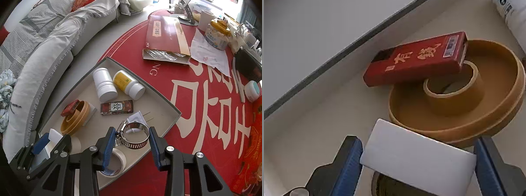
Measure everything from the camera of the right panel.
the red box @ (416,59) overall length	0.07 metres
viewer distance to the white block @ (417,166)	0.11 metres
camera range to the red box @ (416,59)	0.17 metres
